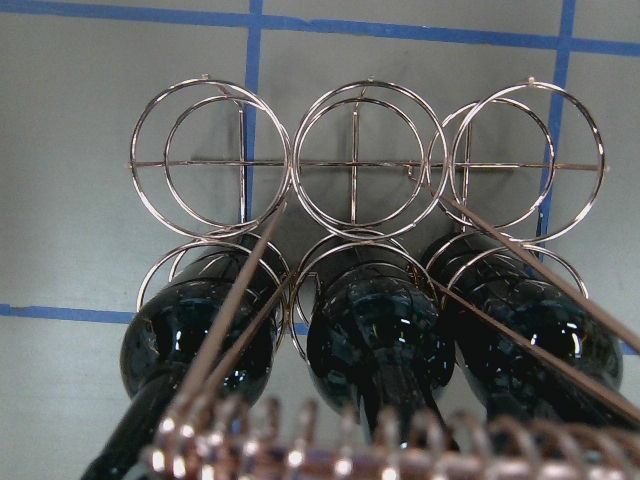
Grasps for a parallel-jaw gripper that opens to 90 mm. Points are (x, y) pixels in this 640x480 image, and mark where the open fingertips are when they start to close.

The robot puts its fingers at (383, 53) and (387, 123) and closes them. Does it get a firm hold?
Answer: Yes

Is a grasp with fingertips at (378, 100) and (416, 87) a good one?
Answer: No

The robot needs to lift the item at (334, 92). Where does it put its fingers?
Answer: [[358, 67], [364, 120]]

